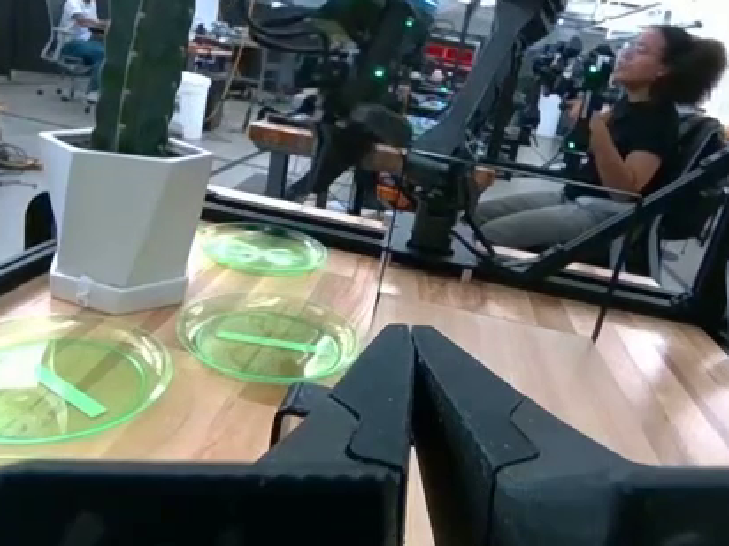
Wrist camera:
Q: When laying out callouts, which side of the white potted cactus at pixel [124, 174], right or left, is nearer the gripper?
A: right
Q: If the image were rotated by two quarter turns, would the white potted cactus at pixel [124, 174] sit on the left or right?
A: right
